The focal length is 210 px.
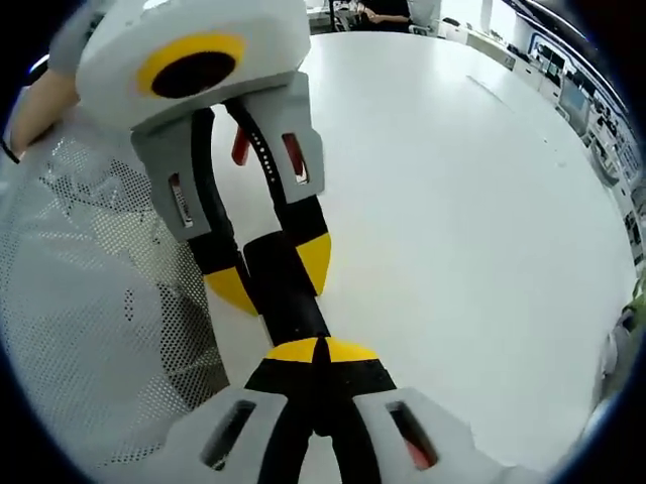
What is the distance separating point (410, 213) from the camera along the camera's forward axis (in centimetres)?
16.9

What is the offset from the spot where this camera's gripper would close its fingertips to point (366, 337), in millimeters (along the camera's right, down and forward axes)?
(21, 11, 7)

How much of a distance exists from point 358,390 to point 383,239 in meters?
0.12

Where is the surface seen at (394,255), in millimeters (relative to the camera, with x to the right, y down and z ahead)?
(56, 10, 156)

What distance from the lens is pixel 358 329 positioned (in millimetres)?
138

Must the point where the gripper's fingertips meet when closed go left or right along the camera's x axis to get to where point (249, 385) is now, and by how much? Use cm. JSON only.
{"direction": "left", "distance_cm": 3.6}

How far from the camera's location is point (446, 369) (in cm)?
11.6

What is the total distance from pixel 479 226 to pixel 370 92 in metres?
0.24

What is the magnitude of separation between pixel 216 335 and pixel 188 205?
107 millimetres

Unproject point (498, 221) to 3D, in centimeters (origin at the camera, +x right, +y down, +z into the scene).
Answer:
(17.5, -2.0, 15.5)

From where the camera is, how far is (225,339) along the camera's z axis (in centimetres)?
13.8

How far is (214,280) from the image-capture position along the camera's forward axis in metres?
0.11

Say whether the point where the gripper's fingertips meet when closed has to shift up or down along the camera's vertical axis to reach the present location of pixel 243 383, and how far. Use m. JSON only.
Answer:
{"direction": "down", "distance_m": 0.050}

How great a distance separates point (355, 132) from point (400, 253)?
14.6cm

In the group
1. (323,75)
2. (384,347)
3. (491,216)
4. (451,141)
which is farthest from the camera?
(323,75)

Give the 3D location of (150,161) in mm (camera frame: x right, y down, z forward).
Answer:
(-76, -36, 68)

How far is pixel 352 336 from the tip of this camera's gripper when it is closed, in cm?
1.7

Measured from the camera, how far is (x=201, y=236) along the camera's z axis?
9.5cm

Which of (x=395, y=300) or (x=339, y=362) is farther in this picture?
(x=395, y=300)

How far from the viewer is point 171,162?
0.238 feet

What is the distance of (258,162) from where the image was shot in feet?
0.68

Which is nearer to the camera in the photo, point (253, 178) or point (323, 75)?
point (253, 178)

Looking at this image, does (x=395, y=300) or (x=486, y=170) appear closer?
(x=395, y=300)

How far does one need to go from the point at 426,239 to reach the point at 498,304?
0.294 feet

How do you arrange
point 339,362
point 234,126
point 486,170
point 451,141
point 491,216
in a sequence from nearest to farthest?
1. point 339,362
2. point 491,216
3. point 486,170
4. point 451,141
5. point 234,126

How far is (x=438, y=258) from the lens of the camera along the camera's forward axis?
15.1 centimetres

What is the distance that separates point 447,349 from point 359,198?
0.472ft
